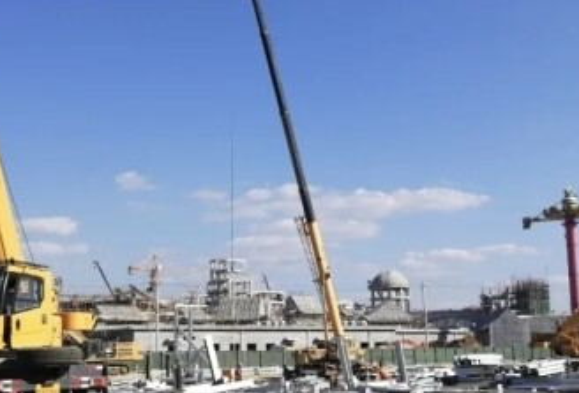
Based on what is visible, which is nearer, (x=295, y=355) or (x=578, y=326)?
(x=295, y=355)

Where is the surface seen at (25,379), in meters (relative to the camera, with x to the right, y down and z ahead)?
(-4.64, 3.23, 15.64)

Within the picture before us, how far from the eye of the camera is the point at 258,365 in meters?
56.2

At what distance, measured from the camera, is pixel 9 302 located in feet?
51.1

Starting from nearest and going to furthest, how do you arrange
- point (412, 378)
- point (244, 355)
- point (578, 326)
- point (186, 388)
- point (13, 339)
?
point (13, 339), point (186, 388), point (412, 378), point (578, 326), point (244, 355)

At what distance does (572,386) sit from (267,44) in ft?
57.7

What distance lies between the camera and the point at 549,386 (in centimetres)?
2397

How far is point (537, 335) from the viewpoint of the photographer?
145ft

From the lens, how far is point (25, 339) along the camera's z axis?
51.4 feet

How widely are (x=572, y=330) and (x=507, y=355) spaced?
74.8 feet

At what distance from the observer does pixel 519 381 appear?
27160mm

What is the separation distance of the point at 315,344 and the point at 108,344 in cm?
1307

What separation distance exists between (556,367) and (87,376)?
22.6m

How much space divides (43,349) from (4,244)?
7.24ft

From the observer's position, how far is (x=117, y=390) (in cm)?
2275

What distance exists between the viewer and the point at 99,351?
66.0 ft

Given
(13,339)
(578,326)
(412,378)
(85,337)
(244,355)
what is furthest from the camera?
(244,355)

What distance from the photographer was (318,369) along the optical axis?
33404 millimetres

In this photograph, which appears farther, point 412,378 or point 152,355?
point 152,355

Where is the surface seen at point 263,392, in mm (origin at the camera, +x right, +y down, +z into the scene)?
(-694, 5337, 24119)

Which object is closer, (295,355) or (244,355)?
(295,355)

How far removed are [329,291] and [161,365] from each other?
16.5 m

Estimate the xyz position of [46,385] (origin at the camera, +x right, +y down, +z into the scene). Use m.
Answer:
(-4.30, 3.35, 15.76)
